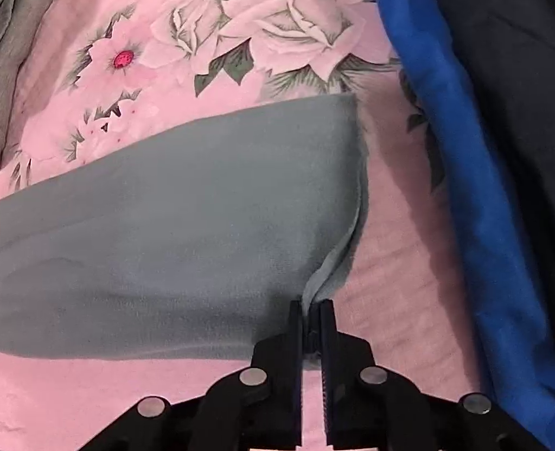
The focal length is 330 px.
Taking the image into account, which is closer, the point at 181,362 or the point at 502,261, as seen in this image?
the point at 502,261

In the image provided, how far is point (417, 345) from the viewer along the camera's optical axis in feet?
0.394

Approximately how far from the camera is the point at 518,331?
0.103 meters

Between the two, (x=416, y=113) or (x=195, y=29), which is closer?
(x=416, y=113)

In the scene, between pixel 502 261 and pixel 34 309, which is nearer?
pixel 502 261

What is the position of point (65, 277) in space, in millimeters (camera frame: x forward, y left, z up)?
(152, 115, -27)

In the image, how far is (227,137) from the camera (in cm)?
15.2

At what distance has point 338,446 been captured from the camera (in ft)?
0.212

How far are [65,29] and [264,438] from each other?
305 millimetres

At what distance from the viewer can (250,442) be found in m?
0.065

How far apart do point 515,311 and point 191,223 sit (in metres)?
0.142

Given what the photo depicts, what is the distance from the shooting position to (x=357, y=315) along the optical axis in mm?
128

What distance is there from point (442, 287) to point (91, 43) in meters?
0.269

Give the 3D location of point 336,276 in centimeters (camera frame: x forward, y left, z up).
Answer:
(13.2, -2.4, -2.1)

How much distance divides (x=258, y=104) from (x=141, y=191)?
0.071 m

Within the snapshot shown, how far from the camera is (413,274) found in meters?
0.128

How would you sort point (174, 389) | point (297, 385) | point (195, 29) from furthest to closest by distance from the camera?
point (195, 29)
point (174, 389)
point (297, 385)

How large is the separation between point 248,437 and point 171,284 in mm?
88

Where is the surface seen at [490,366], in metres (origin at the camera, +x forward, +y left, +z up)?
(0.108, -0.086, -0.059)

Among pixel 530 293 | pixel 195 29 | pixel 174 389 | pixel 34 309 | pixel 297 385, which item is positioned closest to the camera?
pixel 297 385

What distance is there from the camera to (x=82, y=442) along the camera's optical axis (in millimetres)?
132

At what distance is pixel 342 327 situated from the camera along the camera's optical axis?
12.7 centimetres

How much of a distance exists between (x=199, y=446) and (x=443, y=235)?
0.121 meters
